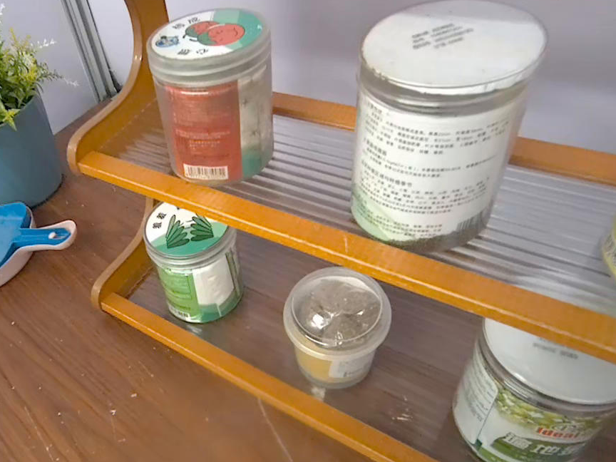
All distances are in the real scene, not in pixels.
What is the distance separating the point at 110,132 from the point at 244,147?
15.2cm

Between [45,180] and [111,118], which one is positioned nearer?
[111,118]

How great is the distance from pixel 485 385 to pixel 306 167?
0.596 feet

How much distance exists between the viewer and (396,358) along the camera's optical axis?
1.461 ft

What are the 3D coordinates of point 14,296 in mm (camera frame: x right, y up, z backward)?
(-347, -69, -503)

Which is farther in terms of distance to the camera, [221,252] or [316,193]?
[221,252]

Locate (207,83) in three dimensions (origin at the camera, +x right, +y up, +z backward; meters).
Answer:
(-0.066, 0.088, -0.317)

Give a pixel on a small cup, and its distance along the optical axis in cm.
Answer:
(334, 326), 38.6 cm

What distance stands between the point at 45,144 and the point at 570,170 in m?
0.572

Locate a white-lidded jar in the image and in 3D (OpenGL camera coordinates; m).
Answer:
(434, 120), at (0.055, 0.048, -0.265)

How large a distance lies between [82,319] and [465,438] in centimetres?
37.5

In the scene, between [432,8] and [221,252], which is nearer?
[432,8]

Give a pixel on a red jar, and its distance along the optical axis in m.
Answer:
(207, 97), 0.323 m

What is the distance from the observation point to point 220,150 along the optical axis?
0.349 m

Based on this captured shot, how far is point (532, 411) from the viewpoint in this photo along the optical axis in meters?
0.315

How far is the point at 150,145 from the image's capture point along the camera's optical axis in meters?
0.417

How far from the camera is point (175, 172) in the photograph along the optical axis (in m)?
0.375

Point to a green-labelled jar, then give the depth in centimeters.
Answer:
[545, 401], 30.6 centimeters

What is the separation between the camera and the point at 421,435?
0.395 m

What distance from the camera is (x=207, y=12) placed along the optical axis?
359mm

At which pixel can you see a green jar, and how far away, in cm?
(193,264), 40.6 cm

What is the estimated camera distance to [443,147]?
0.900 feet
